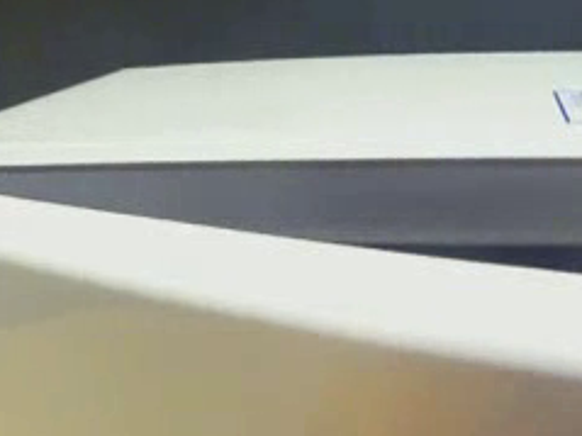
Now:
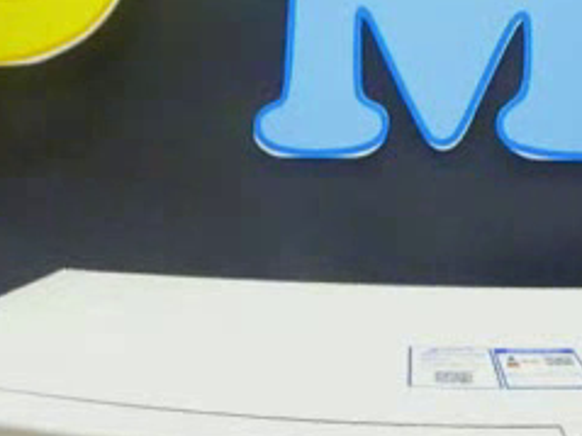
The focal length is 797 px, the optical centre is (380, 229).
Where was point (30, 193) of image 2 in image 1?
[89, 11]
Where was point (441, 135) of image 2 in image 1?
out of view
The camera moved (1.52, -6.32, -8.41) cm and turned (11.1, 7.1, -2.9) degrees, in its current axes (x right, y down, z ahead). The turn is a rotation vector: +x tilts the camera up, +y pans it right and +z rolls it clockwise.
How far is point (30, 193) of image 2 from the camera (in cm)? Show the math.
Same point in image 1: (89, 11)
Lens distortion: too large to triangulate
Depth by eye ≈ 66.6 cm
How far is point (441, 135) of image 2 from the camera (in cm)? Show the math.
Same point in image 1: out of view, so can't triangulate
Depth by eye ≈ 62.3 cm
